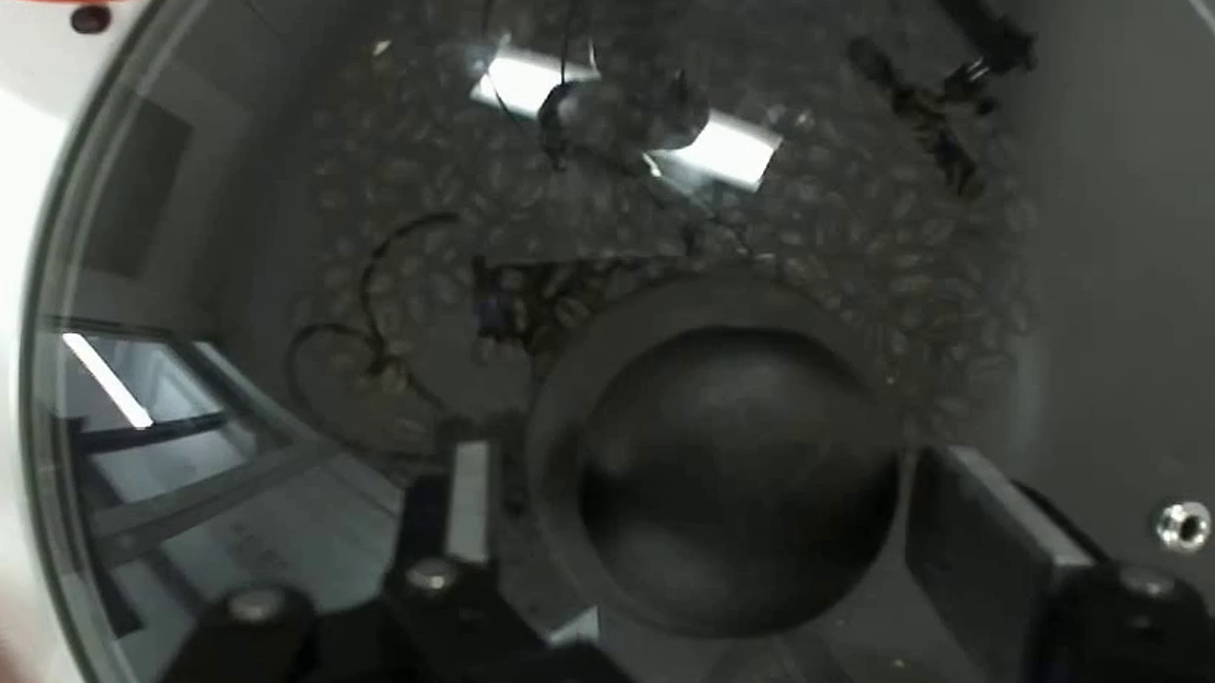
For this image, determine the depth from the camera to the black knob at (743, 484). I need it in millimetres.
158 millimetres.
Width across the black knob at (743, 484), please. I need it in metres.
0.046 metres.
